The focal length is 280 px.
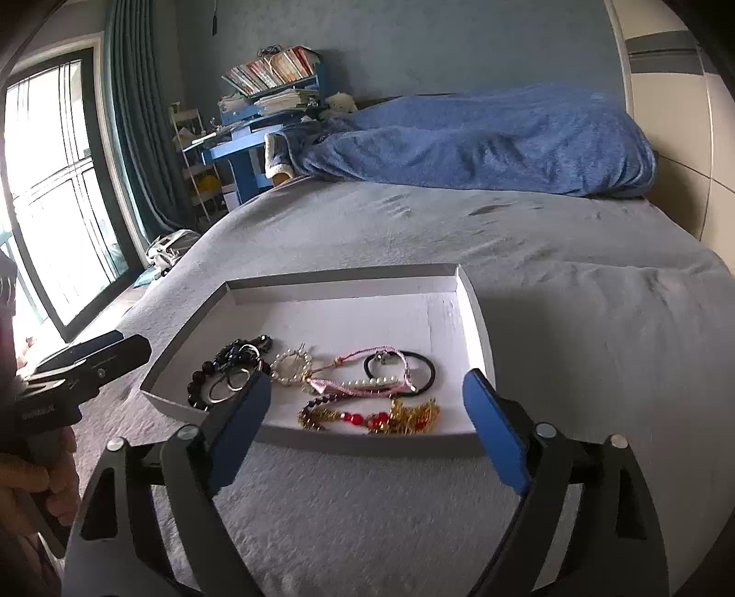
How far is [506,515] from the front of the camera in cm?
11.4

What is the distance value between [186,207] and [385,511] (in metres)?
2.197

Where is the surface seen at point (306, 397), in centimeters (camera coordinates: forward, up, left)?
(21.7, -7.8, 4.7)

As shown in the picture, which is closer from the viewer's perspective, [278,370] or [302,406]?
[302,406]

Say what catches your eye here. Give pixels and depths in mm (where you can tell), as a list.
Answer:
- window (49, 196)
- rumpled blue blanket (482, 141): 716 mm
- grey-covered bed (460, 238): 426 mm
- jewelry (322, 380): 222 mm
- grey bed (574, 322): 232 mm

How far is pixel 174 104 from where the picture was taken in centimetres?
135.8

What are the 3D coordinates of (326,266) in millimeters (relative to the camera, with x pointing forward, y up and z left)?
(411, 51, 55)

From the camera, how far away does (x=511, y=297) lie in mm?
286

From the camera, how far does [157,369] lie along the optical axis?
218 millimetres

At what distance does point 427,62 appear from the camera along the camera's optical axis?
1.131 metres

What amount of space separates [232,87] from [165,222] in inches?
41.71

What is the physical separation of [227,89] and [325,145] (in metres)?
1.374

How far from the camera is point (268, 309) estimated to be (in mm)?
331

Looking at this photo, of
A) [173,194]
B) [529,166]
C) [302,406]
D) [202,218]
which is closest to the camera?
[302,406]

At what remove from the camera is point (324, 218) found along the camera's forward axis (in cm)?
60.0

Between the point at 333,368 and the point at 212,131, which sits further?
the point at 212,131

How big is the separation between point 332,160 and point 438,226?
0.591 m

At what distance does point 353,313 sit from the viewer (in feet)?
0.983
